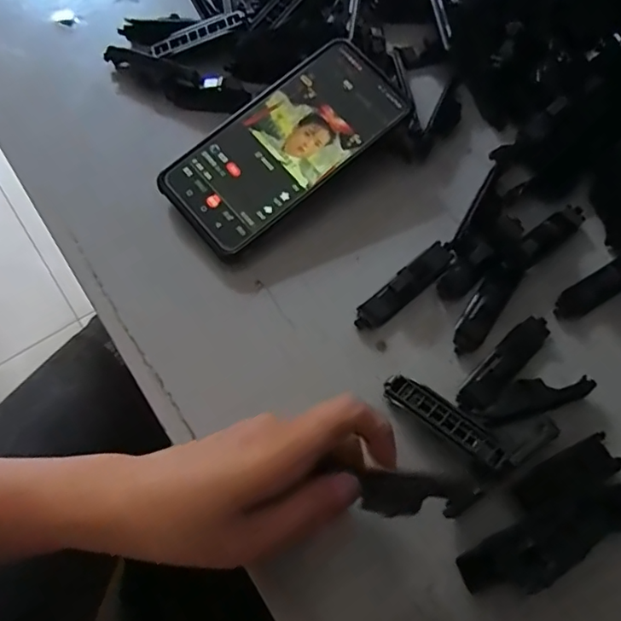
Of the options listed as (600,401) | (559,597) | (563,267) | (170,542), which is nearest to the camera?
(170,542)

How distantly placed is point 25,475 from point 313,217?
0.219 m

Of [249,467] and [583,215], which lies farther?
[583,215]

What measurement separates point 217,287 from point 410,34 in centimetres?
27.1

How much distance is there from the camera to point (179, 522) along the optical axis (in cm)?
22.4

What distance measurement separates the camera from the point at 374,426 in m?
0.253

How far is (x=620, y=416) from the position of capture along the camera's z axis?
31.4 cm

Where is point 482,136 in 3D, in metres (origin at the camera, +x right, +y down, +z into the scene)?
(0.128, -0.129, 0.397)

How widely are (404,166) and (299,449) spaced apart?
227mm

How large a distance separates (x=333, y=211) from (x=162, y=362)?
147 millimetres

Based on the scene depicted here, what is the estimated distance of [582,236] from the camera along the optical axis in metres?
0.364

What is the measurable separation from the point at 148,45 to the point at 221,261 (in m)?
0.201

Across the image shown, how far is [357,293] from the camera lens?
341 mm

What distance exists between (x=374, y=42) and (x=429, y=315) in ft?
0.744

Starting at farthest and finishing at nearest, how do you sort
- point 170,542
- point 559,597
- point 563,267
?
point 563,267 > point 559,597 > point 170,542

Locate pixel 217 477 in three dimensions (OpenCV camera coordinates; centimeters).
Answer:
(-4.0, 7.1, 22.7)

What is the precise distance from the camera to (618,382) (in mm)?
325

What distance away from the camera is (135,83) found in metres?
0.406

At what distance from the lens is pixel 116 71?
16.31 inches

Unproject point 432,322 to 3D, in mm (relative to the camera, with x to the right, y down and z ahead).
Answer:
(78, 8, 340)

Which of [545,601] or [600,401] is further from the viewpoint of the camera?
[600,401]

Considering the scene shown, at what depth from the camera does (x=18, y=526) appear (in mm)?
238

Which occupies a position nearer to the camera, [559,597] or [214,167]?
[559,597]
